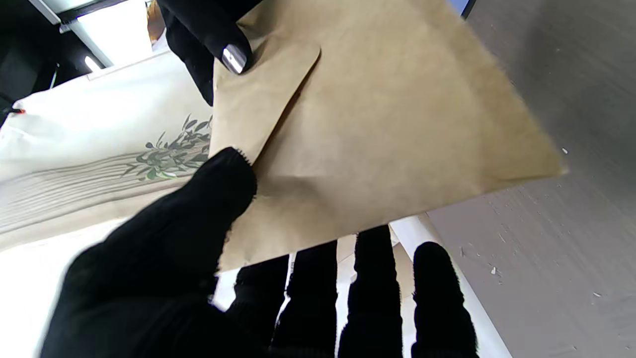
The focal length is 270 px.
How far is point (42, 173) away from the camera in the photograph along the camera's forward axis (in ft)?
2.606

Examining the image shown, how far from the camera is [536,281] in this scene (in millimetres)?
289

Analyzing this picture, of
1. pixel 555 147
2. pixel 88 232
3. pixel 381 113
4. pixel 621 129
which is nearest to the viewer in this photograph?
pixel 381 113

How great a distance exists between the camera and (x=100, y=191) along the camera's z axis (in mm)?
701

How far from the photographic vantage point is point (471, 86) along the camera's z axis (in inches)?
4.31

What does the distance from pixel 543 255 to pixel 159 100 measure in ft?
3.613

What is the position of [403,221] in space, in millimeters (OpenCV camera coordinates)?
(190, 74, 540)

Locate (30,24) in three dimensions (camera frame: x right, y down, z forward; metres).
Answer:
(-2.853, -1.637, 2.706)

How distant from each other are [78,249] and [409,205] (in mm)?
731

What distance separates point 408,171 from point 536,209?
23.3cm

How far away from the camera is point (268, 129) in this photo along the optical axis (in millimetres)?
136

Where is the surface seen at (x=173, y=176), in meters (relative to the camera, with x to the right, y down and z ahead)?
(-0.357, -0.020, 0.719)

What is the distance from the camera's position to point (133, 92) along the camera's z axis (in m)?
1.012

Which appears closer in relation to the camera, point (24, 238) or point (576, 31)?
point (576, 31)

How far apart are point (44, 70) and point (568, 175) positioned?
4.321 meters

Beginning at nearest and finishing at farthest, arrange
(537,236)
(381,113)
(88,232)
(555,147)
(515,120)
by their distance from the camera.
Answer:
(515,120), (381,113), (555,147), (537,236), (88,232)

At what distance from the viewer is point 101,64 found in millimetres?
3382

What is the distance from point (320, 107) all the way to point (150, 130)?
935mm

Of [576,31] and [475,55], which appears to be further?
[576,31]

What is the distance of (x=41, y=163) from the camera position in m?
0.830

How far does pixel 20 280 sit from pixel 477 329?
2.858 feet

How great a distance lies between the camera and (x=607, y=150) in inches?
7.22

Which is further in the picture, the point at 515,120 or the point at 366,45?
the point at 366,45
